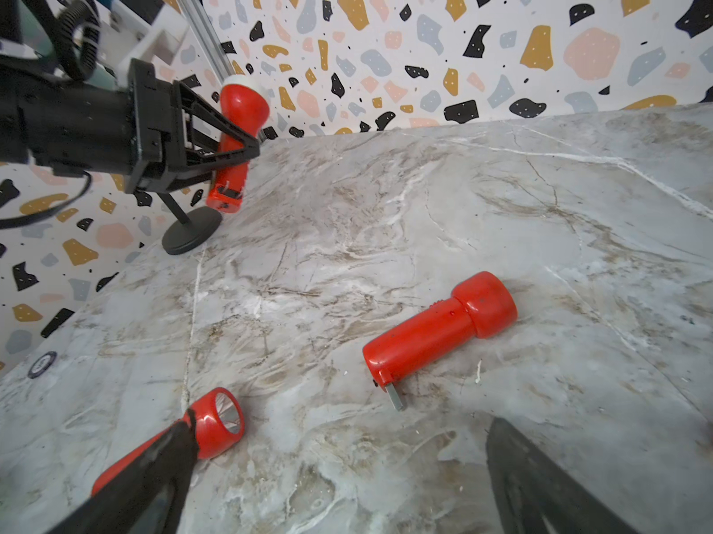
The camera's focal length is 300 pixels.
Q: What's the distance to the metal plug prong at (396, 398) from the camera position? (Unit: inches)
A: 9.0
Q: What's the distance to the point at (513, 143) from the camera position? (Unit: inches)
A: 17.0
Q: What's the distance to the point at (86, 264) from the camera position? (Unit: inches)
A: 21.8
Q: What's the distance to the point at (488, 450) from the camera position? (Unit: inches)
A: 3.9
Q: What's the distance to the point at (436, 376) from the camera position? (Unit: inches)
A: 9.8
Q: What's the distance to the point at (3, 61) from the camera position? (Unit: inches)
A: 6.5
